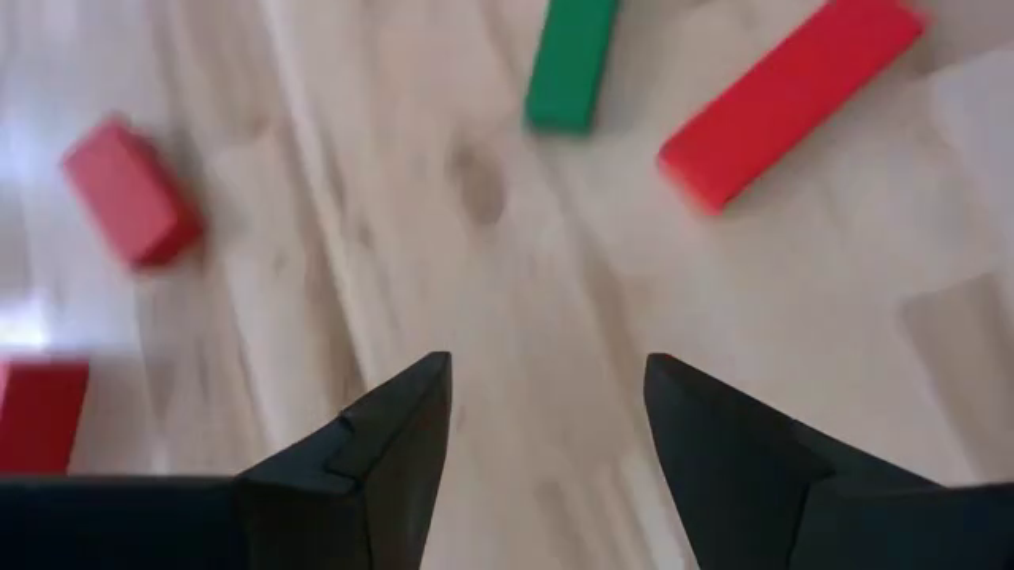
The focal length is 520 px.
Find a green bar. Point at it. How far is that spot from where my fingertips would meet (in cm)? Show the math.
Where the fingertips would meet: at (557, 379), depth ≈ 11.0 cm
Green bar: at (561, 97), depth ≈ 17.8 cm
Ahead = object depth - fingertip depth = 17.8 - 11.0 = 6.8 cm
Right of the fingertips ≈ 0.8 cm
Down from the fingertips ≈ -8.6 cm
Total distance = √(ahead² + right² + down²) = √(6.8² + 0.8² + (-8.6)²) = 11.0 cm
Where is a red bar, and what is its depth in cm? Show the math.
Location: (857, 34)
Opposite edges: (762, 60), (816, 122)
Span in pixels = √((816 - 762)² + (122 - 60)²) = 82 px
Physical span ≈ 2.7 cm
Depth = focal length · physical span / span in pixels = 520 · 2.7 / 82 = 17.1 cm
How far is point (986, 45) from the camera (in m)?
0.17
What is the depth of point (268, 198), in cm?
20.5
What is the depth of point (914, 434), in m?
0.16
